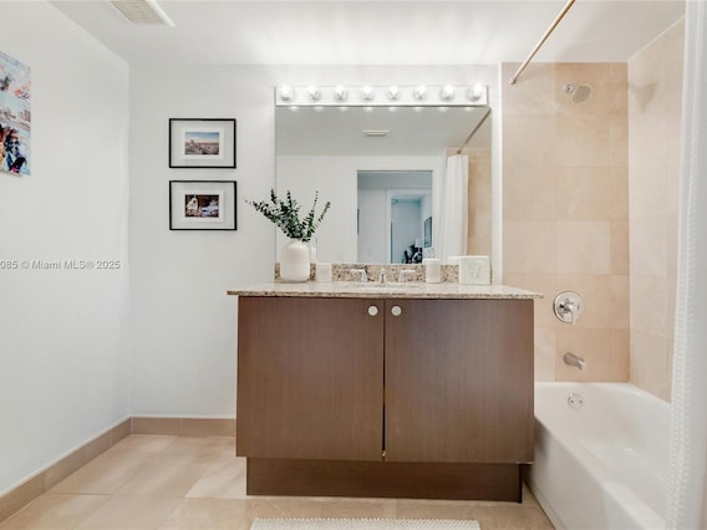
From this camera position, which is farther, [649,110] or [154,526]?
[649,110]

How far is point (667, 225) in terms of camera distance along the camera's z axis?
79.7 inches

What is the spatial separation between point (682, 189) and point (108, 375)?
104 inches

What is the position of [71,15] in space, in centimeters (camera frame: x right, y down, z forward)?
(-133, -118, 203)

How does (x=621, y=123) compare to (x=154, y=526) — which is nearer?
(x=154, y=526)

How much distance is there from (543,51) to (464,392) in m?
1.84

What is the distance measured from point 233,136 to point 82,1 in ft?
2.88

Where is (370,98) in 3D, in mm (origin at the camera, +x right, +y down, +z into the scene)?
(97, -956, 2444)

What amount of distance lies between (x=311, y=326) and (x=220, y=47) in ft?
5.29

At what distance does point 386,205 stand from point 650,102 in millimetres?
1435

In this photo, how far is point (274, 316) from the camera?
1.80 meters

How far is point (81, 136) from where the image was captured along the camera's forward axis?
2.16 m

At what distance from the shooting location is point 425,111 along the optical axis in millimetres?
2435

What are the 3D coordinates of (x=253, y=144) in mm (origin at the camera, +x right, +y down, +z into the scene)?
(-587, -705, 2501)

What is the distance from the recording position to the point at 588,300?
234 centimetres

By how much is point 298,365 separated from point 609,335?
1747 millimetres

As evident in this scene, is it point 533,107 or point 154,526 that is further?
point 533,107

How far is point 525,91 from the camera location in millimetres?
2352

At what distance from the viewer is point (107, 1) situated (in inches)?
74.8

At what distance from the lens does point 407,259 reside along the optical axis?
2444 millimetres

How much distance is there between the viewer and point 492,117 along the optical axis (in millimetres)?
2436
